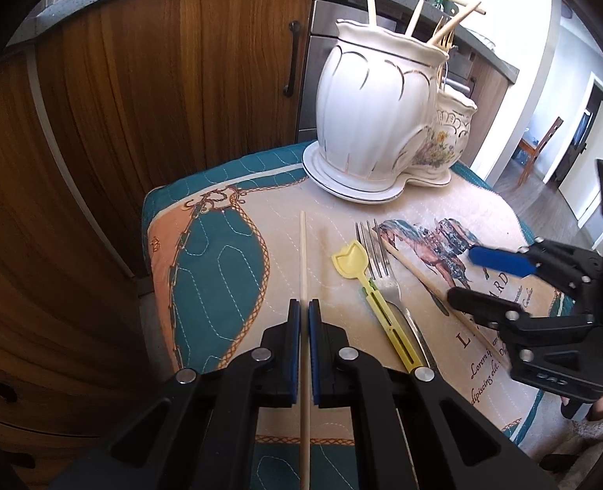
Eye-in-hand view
- range to the printed placemat near (x=211, y=275) (millimeters): 151
- pixel (x=376, y=282) range from camera (millimeters): 166
- true distance the printed placemat near (x=211, y=275) to pixel (x=376, y=282) (millimeters): 114
- pixel (x=335, y=263) range from camera (millimeters): 169
- pixel (x=235, y=328) distance from viewpoint (millimeters): 133
- z offset pixel (x=126, y=259) from pixel (x=397, y=315) (millimeters): 330
- camera range to pixel (x=259, y=74) (millimeters): 334
